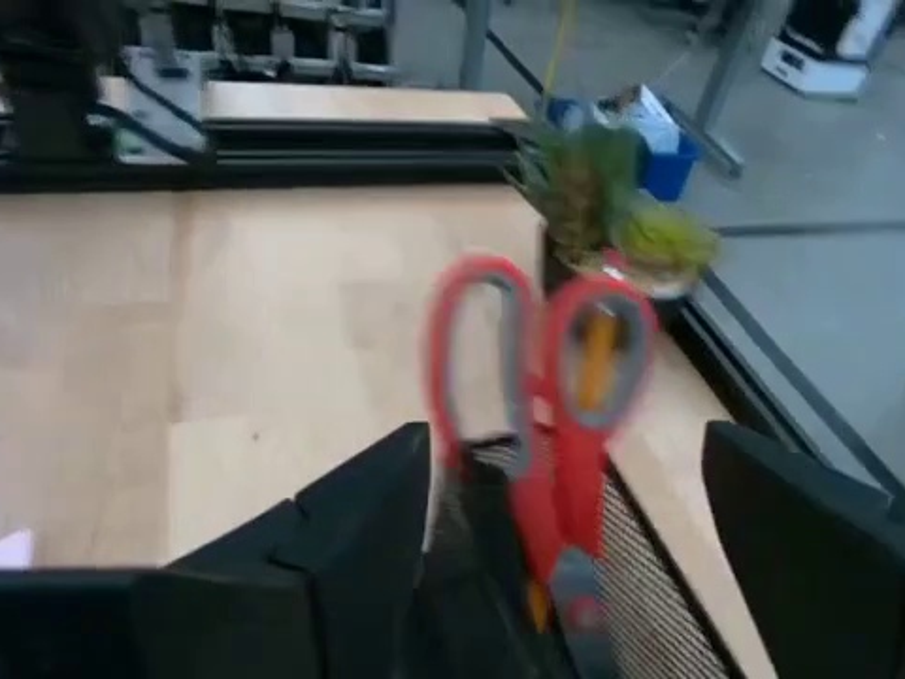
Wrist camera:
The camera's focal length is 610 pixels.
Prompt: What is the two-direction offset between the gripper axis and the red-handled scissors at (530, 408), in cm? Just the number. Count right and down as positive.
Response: -0.3, 2.5

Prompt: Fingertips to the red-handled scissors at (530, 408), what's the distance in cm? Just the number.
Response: 7.0

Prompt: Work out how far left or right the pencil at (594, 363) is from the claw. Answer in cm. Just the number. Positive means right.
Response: 1.6

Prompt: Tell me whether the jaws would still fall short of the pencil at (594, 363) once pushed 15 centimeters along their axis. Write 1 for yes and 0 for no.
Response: 0

